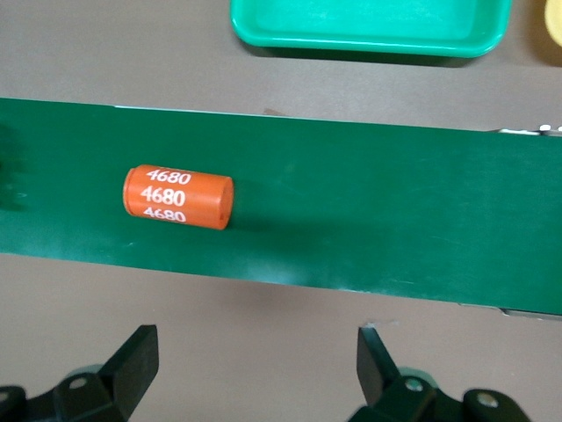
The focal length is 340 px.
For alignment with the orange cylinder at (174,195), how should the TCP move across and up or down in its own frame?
Left by 7.7 cm, then up by 6.0 cm

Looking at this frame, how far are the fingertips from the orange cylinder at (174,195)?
Approximately 15.5 cm

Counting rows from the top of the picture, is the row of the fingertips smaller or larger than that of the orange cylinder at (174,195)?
Larger

